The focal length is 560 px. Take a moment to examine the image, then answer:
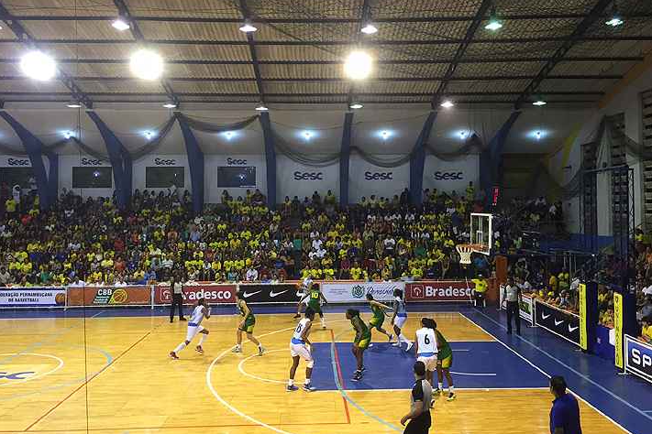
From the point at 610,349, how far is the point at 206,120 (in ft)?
70.1

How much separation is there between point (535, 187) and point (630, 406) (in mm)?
22734

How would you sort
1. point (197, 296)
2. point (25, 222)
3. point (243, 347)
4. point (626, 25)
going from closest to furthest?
point (243, 347) → point (626, 25) → point (197, 296) → point (25, 222)

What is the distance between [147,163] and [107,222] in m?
5.16

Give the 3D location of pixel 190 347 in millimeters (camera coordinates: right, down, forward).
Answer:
(-4023, 3873, 16672)

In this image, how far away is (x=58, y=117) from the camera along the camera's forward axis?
2866 cm

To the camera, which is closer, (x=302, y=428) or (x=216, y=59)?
(x=302, y=428)

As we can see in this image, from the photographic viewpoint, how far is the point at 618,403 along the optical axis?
437 inches

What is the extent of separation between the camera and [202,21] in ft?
65.6

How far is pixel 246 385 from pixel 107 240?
18.6 m

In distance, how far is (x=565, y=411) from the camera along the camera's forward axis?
21.8 feet

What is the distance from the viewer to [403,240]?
29.3 metres

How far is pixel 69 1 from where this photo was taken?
19.2 m

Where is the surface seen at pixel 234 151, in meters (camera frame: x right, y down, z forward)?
(-5.45, -3.90, 33.49)

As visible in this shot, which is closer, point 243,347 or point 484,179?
point 243,347

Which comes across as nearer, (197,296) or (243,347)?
(243,347)

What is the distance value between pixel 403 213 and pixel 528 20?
13585 millimetres

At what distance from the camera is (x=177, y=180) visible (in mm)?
34018

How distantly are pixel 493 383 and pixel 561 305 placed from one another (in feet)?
20.5

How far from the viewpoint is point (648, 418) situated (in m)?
10.2

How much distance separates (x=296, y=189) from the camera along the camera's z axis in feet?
112

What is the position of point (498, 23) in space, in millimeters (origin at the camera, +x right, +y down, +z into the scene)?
(5296, -5958, 17322)

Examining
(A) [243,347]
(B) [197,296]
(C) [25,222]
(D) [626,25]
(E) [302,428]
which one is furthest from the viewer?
(C) [25,222]
